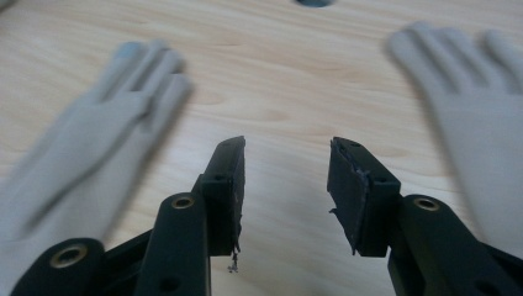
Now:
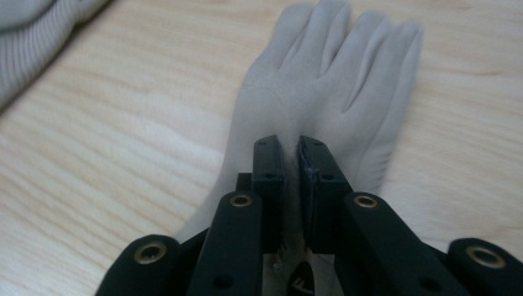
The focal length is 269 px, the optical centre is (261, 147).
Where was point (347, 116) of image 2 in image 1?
hidden
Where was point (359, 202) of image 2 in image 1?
on the gripper
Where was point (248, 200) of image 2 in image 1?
on the gripper
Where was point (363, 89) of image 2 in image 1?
hidden
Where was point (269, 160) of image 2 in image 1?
on the gripper
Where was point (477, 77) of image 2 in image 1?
out of view
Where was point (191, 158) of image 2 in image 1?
out of view
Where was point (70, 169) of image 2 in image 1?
out of view
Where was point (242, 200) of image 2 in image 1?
on the gripper
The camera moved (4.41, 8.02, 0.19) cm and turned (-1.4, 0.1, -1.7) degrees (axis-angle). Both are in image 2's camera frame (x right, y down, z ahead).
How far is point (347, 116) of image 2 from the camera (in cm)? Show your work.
Match in image 1: hidden, so can't triangulate
Depth ≈ 12.9 cm
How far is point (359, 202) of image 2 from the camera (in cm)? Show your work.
Match in image 1: it moves with the camera, so can't triangulate
Depth ≈ 7.0 cm
